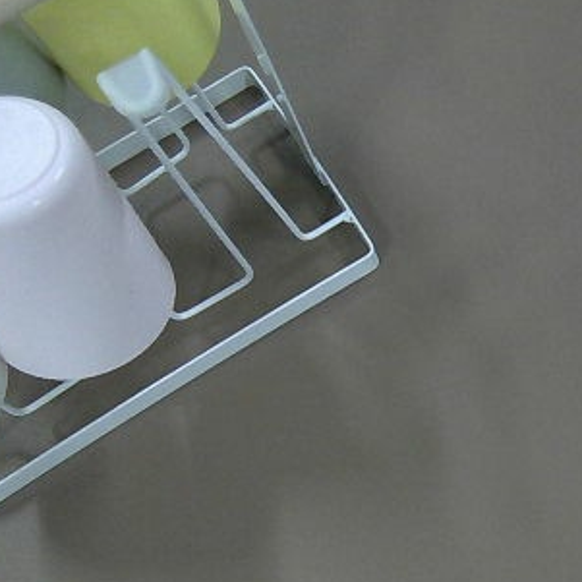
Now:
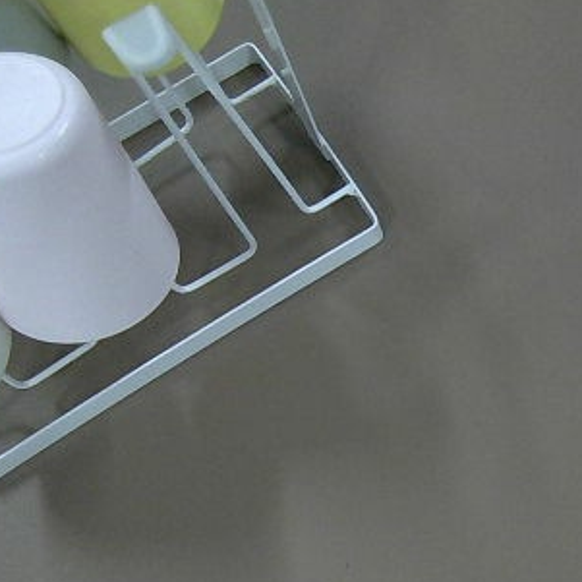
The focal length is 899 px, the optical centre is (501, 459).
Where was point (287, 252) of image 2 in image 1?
[283, 280]
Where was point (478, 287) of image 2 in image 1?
[473, 315]
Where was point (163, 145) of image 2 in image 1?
[155, 174]
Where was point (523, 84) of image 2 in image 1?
[520, 109]
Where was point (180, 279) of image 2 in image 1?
[177, 307]
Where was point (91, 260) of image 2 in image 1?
[86, 301]
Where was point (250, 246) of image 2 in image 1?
[246, 274]
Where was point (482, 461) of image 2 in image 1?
[476, 490]
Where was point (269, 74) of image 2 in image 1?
[266, 98]
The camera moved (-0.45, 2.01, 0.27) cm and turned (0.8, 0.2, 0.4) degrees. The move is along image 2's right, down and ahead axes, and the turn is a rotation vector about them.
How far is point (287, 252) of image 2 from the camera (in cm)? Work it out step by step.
Same point in image 1: (283, 280)
Lens distortion: small
With the camera's turn undone = (283, 280) rotated by (-0.8, -0.2, -0.4) degrees = (279, 294)
Shift in y = 294 - 252 = 42 px
Pixels from centre = 294 - 459 = -165 px
Depth = (focal length * move down - pixels from centre * move ahead) / shift = (899 * 2.01 - (-165) * 0.27) / 42 = (1806.99 - (-44.55)) / 42 = 1851.54 / 42 = 44.1 cm
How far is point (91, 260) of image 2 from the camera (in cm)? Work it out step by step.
Same point in image 1: (86, 301)
Lens distortion: small
With the camera's turn undone = (86, 301) rotated by (-0.8, -0.2, -0.4) degrees = (82, 317)
Shift in y = 317 - 260 = 57 px
Pixels from centre = 317 - 459 = -142 px
Depth = (focal length * move down - pixels from centre * move ahead) / shift = (899 * 2.01 - (-142) * 0.27) / 57 = (1806.99 - (-38.34)) / 57 = 1845.33 / 57 = 32.4 cm
